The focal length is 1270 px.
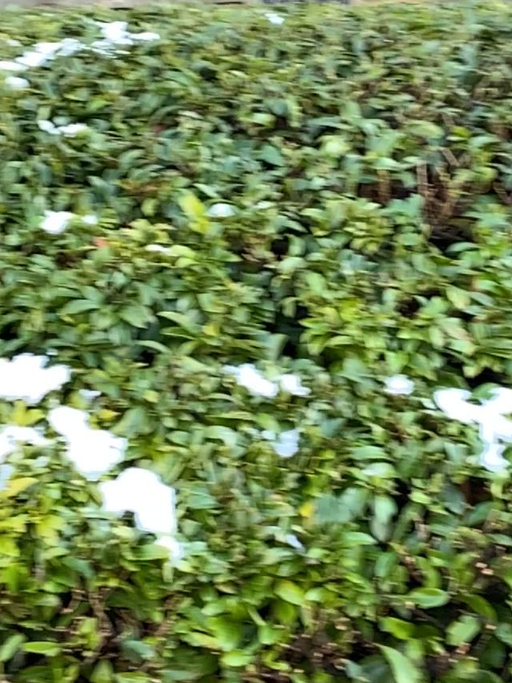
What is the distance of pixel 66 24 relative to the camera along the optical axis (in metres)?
3.43

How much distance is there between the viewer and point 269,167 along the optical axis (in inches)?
107

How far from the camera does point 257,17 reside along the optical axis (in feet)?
11.1

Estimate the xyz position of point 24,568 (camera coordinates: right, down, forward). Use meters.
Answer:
(-0.37, 0.36, 2.04)

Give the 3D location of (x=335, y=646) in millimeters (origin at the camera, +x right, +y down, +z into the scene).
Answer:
(131, 500, 2126)

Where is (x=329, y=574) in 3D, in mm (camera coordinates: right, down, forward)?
(118, 372, 2061)

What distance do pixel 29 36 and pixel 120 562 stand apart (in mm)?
1771

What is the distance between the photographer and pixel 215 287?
2.42 metres

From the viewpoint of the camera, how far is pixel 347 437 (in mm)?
2180

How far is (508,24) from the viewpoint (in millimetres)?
3199

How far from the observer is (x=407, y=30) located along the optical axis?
3202 mm

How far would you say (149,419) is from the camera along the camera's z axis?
2.26 meters

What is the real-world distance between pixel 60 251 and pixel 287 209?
1.57ft

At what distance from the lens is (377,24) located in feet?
10.6
